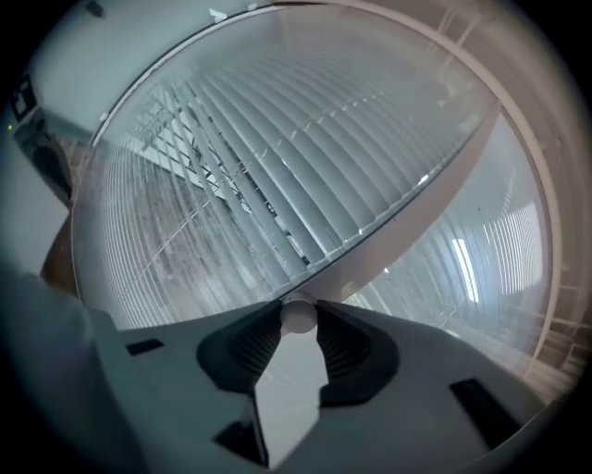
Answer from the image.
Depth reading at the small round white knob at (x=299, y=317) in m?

Its depth is about 0.103 m.

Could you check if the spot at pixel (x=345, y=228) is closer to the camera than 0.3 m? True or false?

True.

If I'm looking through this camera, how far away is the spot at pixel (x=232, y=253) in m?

Close to 0.161 m.

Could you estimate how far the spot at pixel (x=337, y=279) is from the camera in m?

The spot at pixel (x=337, y=279) sits about 0.117 m away.

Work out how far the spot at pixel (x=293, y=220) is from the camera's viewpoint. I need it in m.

0.156 m or so.

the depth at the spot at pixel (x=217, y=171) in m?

Close to 0.176 m.

